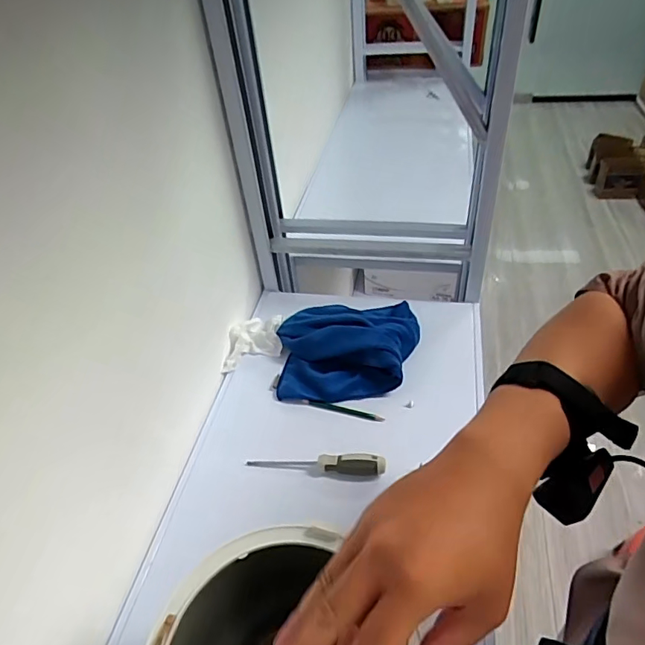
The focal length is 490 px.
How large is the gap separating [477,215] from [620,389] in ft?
1.599

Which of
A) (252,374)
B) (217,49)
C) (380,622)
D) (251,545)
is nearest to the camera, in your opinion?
(380,622)

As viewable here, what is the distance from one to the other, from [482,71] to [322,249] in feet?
4.781

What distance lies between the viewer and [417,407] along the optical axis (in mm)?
734

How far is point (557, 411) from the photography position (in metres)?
0.334

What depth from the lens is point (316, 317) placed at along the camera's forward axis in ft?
2.715

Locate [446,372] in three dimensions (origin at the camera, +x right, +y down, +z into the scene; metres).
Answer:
(0.200, 0.081, 0.792)

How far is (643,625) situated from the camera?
30.2 centimetres

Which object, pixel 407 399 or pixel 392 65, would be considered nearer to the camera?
pixel 407 399

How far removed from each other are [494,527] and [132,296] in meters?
0.687

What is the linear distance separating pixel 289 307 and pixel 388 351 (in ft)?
1.018

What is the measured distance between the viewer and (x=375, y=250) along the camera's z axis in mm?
919

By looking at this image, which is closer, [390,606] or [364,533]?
[390,606]

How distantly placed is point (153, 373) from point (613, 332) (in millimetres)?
708

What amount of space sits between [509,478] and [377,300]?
2.025 meters

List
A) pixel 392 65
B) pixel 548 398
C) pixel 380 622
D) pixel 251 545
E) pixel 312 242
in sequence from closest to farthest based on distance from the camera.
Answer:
pixel 380 622 → pixel 548 398 → pixel 251 545 → pixel 312 242 → pixel 392 65

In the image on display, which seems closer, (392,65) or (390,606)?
(390,606)

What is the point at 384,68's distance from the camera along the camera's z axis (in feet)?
6.751

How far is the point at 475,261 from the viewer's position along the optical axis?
0.858 meters

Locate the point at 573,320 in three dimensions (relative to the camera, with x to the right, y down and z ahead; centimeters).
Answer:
(20.8, -0.2, 40.5)

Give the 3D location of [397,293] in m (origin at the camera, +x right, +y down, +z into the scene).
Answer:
(0.348, -0.137, 2.277)

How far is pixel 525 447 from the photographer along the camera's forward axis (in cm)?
31.8

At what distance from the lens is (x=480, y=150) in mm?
747
